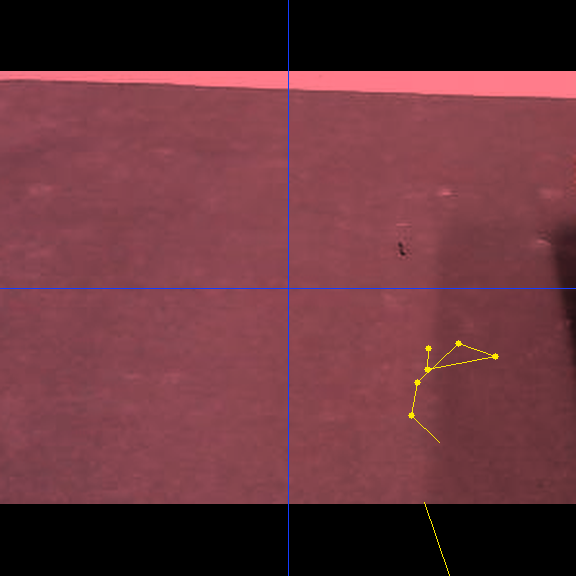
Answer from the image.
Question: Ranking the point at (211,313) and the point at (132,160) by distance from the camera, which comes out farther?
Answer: The point at (132,160)

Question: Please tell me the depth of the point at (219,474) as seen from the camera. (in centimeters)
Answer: Around 32.0 cm

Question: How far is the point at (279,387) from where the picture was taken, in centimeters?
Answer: Around 36.8 cm

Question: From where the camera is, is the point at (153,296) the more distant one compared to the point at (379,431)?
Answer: Yes

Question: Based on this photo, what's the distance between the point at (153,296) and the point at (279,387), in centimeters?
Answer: Around 10.0 cm

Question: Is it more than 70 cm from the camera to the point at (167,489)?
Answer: No

